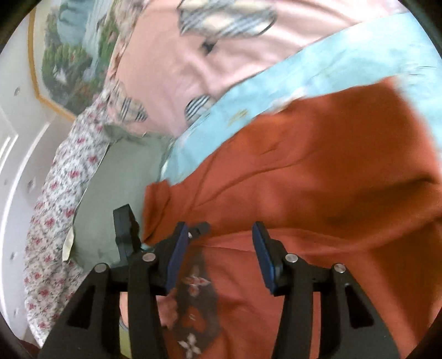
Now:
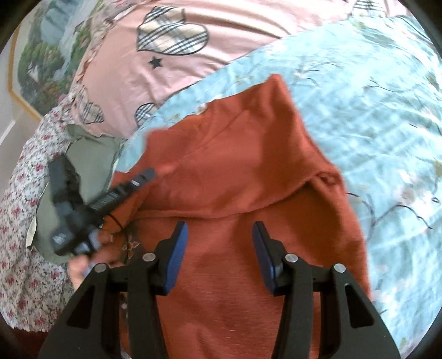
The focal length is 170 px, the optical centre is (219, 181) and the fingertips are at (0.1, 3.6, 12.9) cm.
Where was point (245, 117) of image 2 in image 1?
[348, 128]
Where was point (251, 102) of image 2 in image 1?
[356, 109]
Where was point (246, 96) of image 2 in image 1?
[347, 100]
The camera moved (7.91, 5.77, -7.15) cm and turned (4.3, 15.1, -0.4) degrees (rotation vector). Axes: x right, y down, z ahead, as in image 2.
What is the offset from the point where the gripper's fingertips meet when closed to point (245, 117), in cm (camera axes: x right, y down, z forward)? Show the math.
Same point in image 1: (348, 128)
Lens distortion: too large to triangulate
Depth ~ 27.4 cm
Right of the camera ~ 4.5 cm
Down from the camera ~ -10.9 cm
Offset = (right, down, depth) - fingertips = (4.5, -10.9, 27.4) - (0.1, 3.6, 12.9) = (4.4, -14.5, 14.5) cm
Is that point where the fingertips would close? no
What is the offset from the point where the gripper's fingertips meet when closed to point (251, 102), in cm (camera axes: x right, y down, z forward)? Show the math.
Same point in image 1: (356, 109)
Lens distortion: too large to triangulate
Depth ~ 27.2 cm
Right of the camera ~ 5.6 cm
Down from the camera ~ -13.9 cm
Offset = (right, down, depth) - fingertips = (5.6, -13.9, 27.2) - (0.1, 3.6, 12.9) = (5.5, -17.5, 14.3) cm
Is that point where the fingertips would close? no
